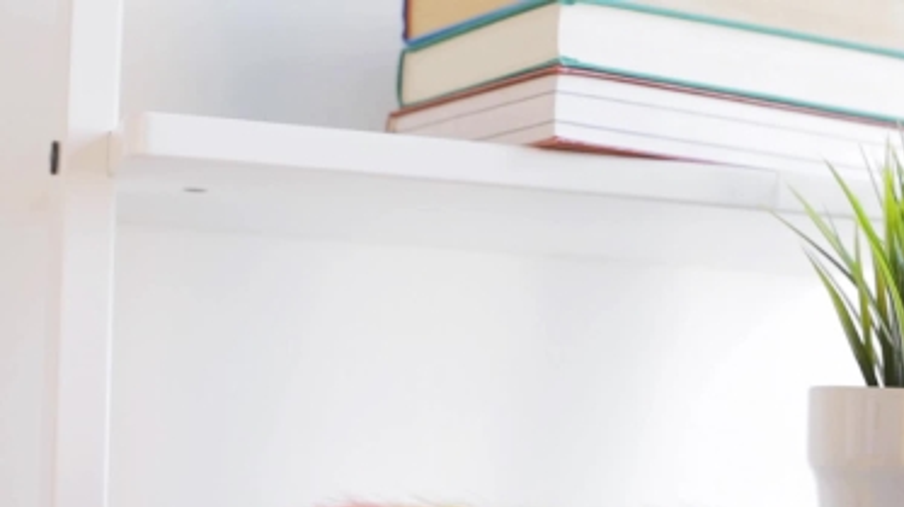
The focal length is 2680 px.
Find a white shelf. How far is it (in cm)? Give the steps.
Pixel: (452, 192)
Edges: (110, 163), (844, 207)
Size in the image = sqrt((844 - 110)^2 + (207 - 163)^2) = 735 px
True size ≈ 33.8 cm
Distance = focal length * true size / size in the image = 2680 * 33.8 / 735 = 123.2 cm
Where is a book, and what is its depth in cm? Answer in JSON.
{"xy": [655, 122], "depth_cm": 121.5}
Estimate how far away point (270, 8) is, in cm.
139.6
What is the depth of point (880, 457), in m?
1.15
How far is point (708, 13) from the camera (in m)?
1.23
